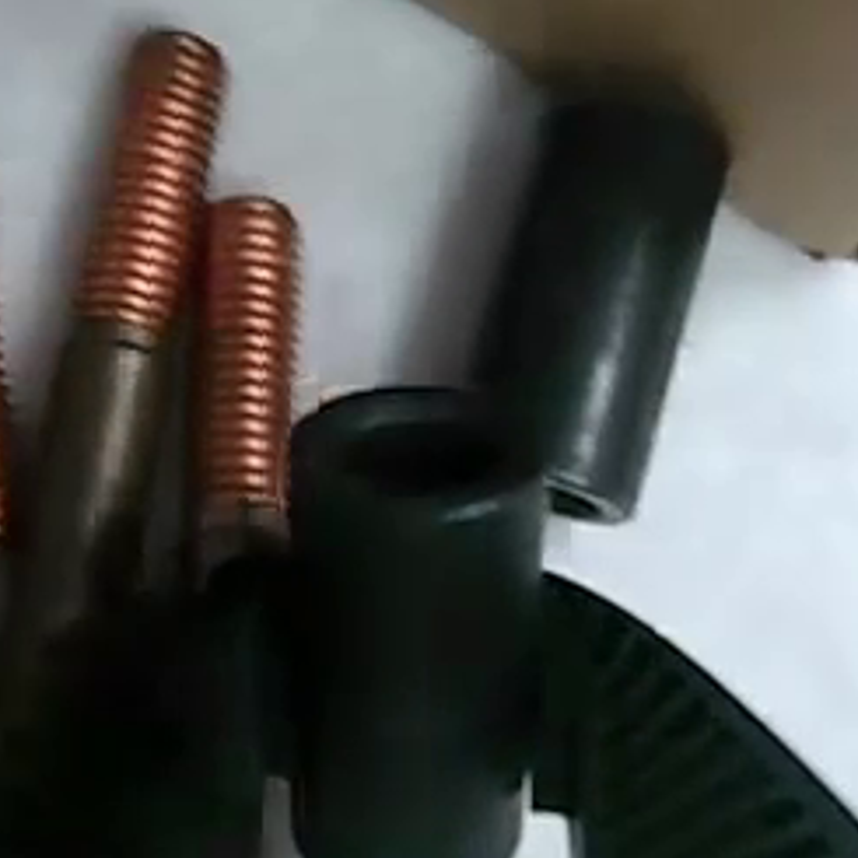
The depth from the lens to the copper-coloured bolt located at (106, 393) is 13 centimetres.
